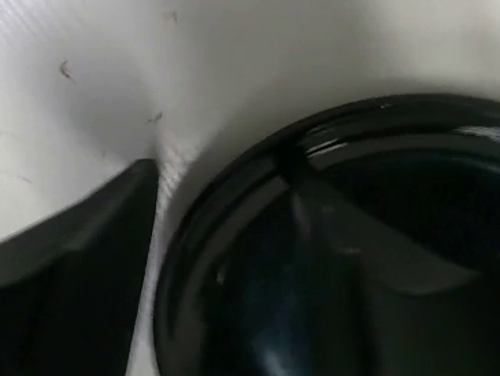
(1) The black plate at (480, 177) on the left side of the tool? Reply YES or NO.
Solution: NO
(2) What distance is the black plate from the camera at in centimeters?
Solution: 15.0 centimetres
